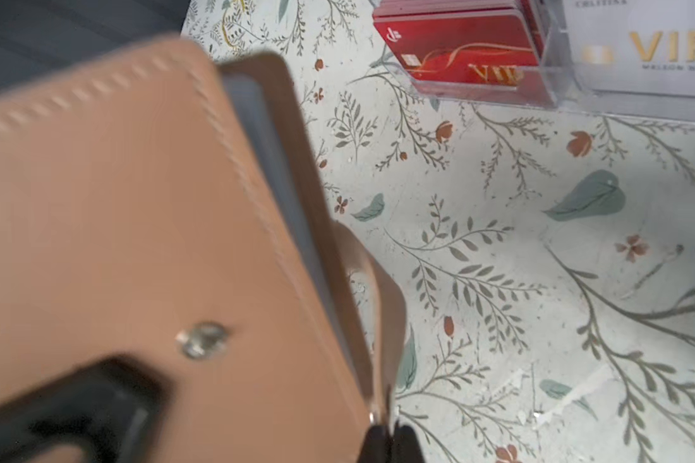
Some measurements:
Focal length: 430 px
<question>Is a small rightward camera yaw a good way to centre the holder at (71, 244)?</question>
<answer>no</answer>
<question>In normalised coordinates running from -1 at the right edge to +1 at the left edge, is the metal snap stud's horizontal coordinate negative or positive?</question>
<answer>positive</answer>
